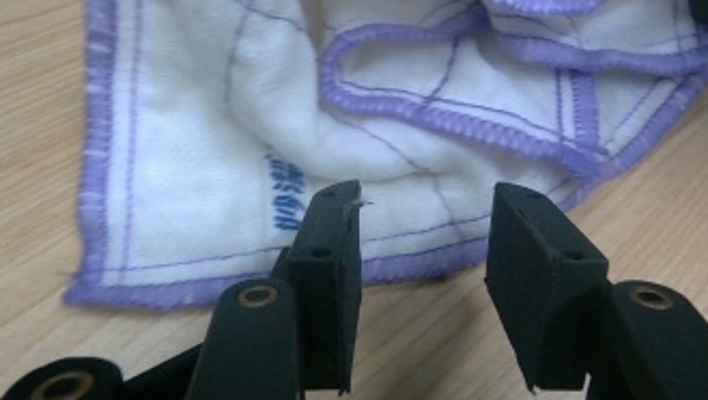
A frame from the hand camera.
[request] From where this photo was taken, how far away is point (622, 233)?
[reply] Roughly 12.1 centimeters from the viewpoint.
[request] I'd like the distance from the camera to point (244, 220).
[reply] Point (244, 220) sits about 11.9 centimeters away.
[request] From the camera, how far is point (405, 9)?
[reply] Somewhere near 12.5 centimeters.
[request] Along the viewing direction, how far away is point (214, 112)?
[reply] 12.8 centimeters from the camera.
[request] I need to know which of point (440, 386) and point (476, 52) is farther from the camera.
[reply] My answer is point (476, 52).
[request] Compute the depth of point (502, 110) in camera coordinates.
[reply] 11.9 centimeters from the camera.
